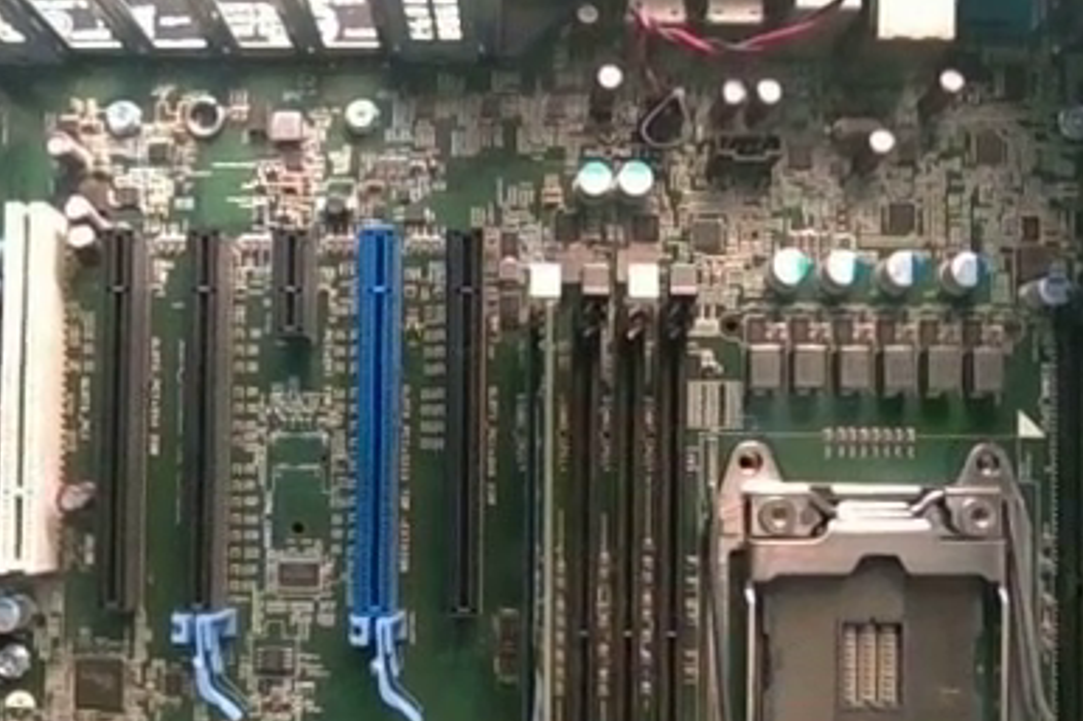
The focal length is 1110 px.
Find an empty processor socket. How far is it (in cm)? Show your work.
Position in the image: (873, 652)
Edges: (718, 661), (1040, 668)
Apparent span = sqrt((1040 - 718)**2 + (668 - 661)**2) = 322 px
Real span ~ 7.5 cm
Distance from the camera = focal length * real span / apparent span = 1110 * 7.5 / 322 = 25.9 cm
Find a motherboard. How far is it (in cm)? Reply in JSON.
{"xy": [276, 483], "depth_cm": 26.7}
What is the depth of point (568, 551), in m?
0.262
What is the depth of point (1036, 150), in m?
0.265
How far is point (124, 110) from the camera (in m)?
0.269
